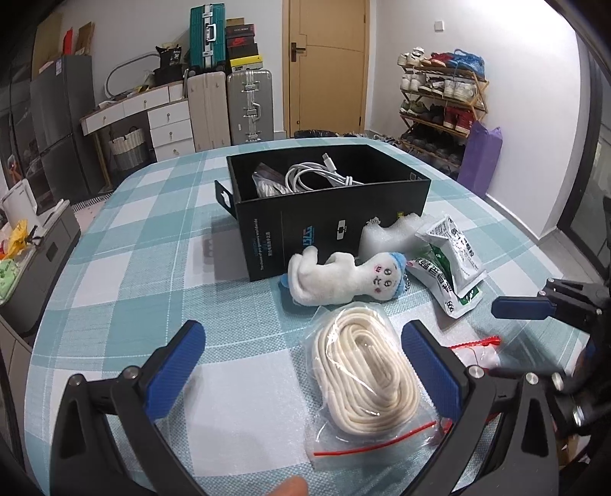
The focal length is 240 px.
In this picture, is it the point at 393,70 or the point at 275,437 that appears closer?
the point at 275,437

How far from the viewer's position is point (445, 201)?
0.324m

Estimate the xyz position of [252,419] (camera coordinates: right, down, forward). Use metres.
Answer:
(-0.030, 0.096, 0.109)

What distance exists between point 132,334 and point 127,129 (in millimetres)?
2326

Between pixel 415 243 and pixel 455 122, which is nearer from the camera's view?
pixel 415 243

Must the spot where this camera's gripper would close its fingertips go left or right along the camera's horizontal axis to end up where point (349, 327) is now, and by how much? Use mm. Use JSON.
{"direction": "right", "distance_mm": 28}

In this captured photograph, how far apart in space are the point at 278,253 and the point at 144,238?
0.609 ft

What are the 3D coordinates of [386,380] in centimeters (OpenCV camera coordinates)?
(4.6, 7.2, 11.3)

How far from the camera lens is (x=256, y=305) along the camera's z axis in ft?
0.573

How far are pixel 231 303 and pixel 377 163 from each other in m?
0.224

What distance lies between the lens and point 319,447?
95 millimetres

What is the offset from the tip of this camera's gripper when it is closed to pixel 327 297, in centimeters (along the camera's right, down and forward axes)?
(1.6, -0.4, 3.0)

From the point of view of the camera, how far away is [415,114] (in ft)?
4.428

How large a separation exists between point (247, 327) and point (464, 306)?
0.177 meters

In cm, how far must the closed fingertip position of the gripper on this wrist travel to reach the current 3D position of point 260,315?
5.1

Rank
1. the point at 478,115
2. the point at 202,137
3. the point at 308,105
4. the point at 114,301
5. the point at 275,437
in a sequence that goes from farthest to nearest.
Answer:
the point at 308,105 → the point at 202,137 → the point at 478,115 → the point at 114,301 → the point at 275,437

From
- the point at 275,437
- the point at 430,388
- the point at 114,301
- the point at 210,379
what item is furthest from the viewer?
the point at 114,301

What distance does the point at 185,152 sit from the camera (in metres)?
1.592

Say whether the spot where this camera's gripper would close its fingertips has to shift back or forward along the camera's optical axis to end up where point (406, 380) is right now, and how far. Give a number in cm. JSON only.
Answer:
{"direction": "back", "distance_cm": 1.8}

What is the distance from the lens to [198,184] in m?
0.349

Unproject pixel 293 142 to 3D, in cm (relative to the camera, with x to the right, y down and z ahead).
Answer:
(-2.6, -27.9, 54.2)

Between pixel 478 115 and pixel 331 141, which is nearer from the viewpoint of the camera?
pixel 331 141

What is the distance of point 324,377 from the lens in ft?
0.387

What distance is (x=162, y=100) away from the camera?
49.11 inches

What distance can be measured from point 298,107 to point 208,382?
2.478 meters

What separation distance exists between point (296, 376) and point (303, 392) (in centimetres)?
1.2

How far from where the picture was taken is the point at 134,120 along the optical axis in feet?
4.729
